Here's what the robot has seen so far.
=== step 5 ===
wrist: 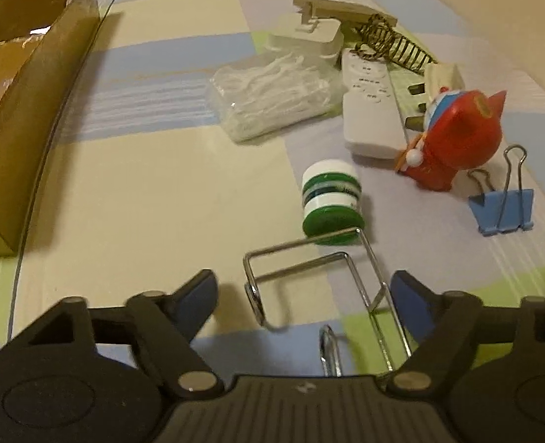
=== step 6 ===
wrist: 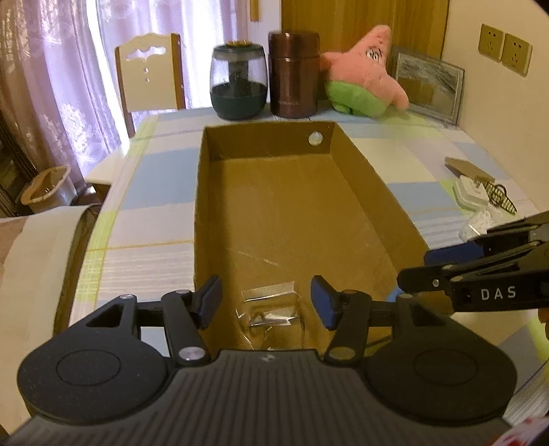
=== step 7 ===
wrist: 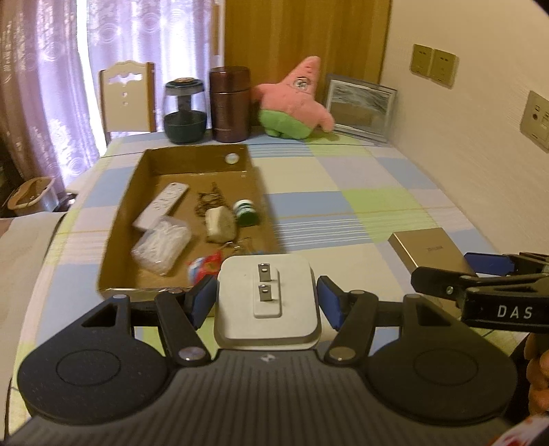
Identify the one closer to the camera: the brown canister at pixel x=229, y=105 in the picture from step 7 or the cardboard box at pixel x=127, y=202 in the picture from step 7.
The cardboard box.
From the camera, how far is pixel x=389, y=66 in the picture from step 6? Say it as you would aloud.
Fifty-four centimetres.
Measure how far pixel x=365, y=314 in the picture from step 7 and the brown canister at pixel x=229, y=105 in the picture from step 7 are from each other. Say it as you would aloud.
Sixty-one centimetres.
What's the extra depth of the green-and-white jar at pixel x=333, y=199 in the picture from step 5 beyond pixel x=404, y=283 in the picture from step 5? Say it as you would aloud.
Four centimetres.
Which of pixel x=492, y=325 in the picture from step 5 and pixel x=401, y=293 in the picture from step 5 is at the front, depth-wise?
Pixel x=492, y=325 in the picture from step 5.
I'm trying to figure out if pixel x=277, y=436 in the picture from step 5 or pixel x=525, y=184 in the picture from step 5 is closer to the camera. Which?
Pixel x=277, y=436 in the picture from step 5.
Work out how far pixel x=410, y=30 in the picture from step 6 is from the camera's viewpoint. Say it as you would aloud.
Forty-seven centimetres.
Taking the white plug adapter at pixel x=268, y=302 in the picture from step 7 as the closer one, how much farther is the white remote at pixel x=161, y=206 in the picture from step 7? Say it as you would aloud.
Twenty-eight centimetres.
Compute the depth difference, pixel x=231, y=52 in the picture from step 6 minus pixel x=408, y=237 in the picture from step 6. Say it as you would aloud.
Eighteen centimetres.
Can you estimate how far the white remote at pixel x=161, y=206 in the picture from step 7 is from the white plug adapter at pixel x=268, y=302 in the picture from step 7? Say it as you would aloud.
Thirty-three centimetres.
